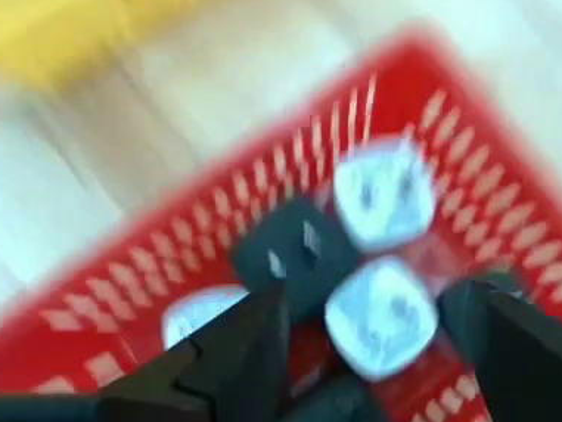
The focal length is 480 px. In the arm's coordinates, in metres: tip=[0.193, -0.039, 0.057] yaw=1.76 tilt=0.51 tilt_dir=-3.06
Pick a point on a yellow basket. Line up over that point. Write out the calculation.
Yellow basket: at (19, 15)
Spot straight below the gripper: (364, 298)
Gap right in the picture ≈ -0.097 m
Gap up in the picture ≈ 0.077 m
Picture right, in the arm's axes = (cos(yaw), sin(yaw)) = (cos(1.76), sin(1.76)) = (-0.188, 0.982)
Picture up, in the arm's axes = (-sin(yaw), cos(yaw)) = (-0.982, -0.188)
Move = gap right * picture right + gap up * picture up = -0.097 * (-0.188, 0.982) + 0.077 * (-0.982, -0.188) = (-0.057, -0.110) m
New position = tip + move = (0.193, -0.039) + (-0.057, -0.110) = (0.136, -0.149) m
Length of the move = sqrt((-0.057)^2 + (-0.110)^2) = 0.124 m
Lined up before moving (within 0.02 m)? 0.124 >= 0.02, so no
